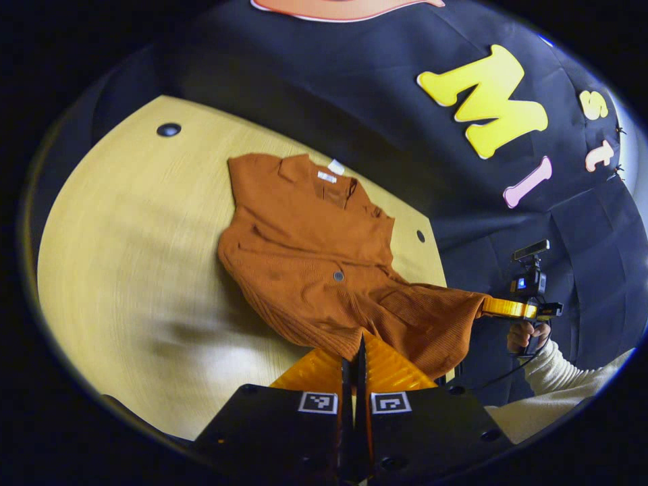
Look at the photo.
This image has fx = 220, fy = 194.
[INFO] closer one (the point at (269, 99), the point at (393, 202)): the point at (269, 99)
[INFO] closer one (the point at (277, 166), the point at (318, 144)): the point at (277, 166)
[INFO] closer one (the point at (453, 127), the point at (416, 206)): the point at (453, 127)
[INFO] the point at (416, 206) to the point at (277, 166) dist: 535 mm
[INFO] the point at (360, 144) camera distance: 466 mm
